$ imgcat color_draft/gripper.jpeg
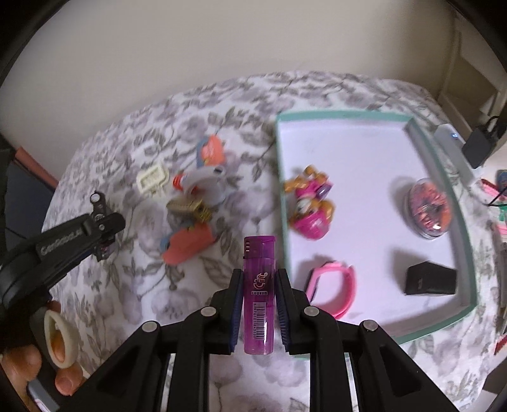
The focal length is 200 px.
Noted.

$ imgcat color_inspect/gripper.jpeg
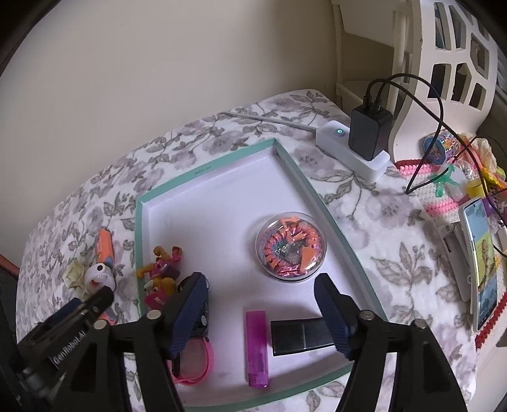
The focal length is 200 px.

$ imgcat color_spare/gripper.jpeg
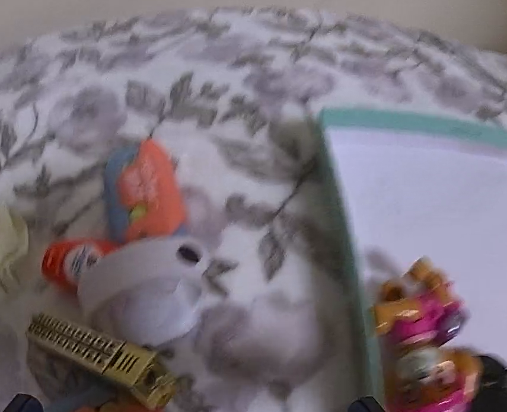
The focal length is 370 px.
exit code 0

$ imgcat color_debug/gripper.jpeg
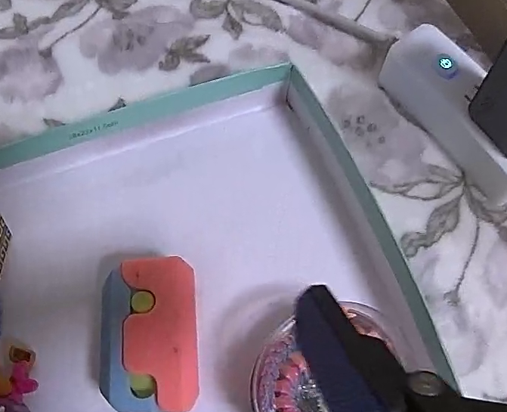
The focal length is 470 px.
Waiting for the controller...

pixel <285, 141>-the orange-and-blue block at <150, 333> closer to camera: The orange-and-blue block at <150, 333>
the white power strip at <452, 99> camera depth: 0.247 m
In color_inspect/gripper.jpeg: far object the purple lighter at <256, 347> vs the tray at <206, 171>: The tray
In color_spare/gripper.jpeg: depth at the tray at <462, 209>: 0.205 m
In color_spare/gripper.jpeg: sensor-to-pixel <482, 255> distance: 0.186 m
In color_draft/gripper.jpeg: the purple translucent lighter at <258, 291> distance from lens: 0.112 m
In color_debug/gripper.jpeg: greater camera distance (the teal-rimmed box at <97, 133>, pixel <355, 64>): Pixel <355, 64>
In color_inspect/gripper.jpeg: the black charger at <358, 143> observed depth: 0.220 m
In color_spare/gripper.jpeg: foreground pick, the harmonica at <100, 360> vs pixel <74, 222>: The harmonica at <100, 360>
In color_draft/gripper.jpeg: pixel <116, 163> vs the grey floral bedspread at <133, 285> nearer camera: The grey floral bedspread at <133, 285>
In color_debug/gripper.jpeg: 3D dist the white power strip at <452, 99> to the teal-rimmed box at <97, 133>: 0.200 m
